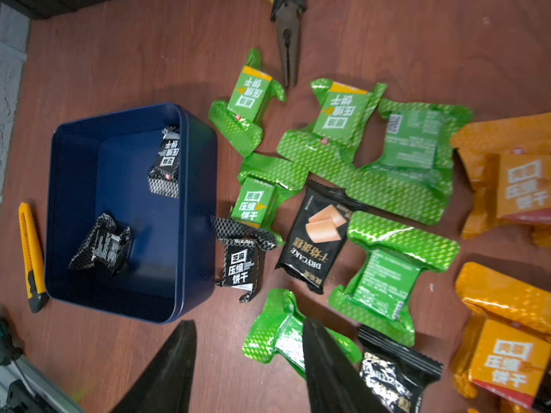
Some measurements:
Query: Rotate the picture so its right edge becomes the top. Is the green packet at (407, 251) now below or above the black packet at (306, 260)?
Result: above
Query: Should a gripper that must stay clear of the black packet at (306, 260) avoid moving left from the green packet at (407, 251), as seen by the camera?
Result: yes
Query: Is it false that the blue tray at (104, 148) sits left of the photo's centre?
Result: no
